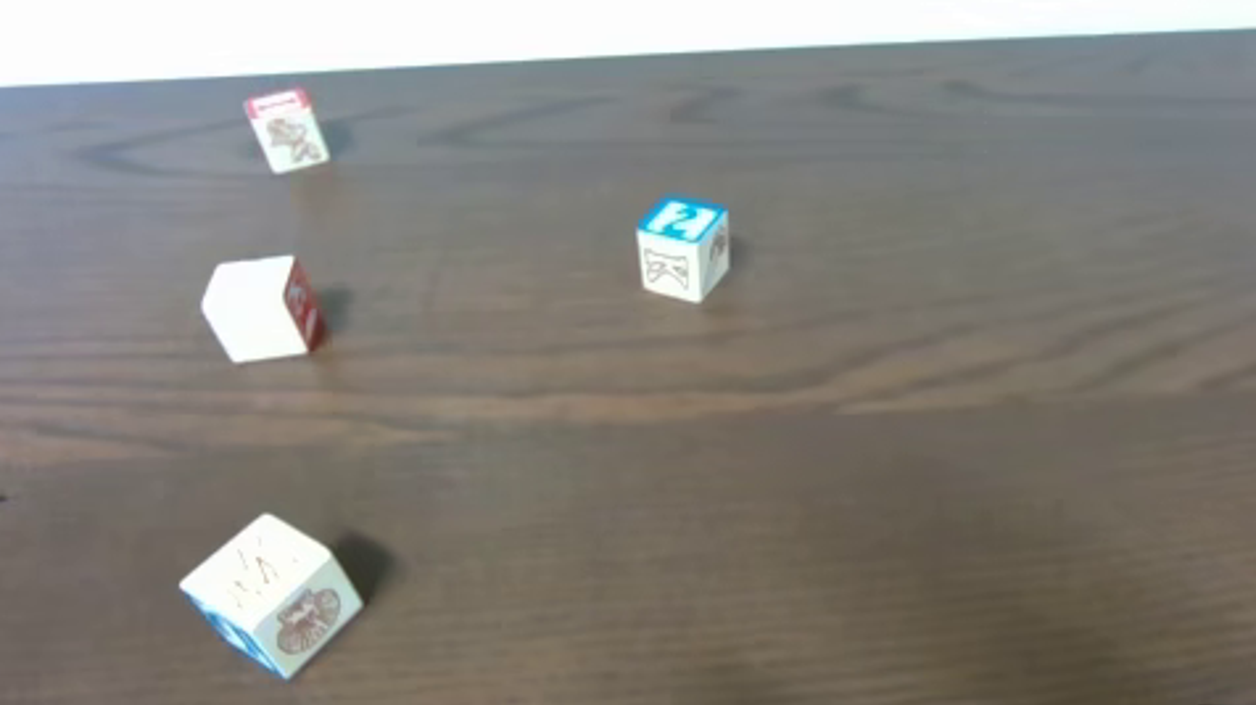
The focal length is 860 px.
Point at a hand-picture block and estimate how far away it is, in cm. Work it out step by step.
Position in the image: (259, 297)
Endpoints: (255, 259), (268, 358)
Apparent size = sqrt((268 - 255)**2 + (358 - 259)**2) = 100 px
Actual size ~ 4.0 cm
Depth = focal length * actual size / apparent size = 860 * 4.0 / 100 = 34.4 cm
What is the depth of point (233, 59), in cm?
55.9
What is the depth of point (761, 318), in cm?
36.2
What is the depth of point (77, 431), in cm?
32.3
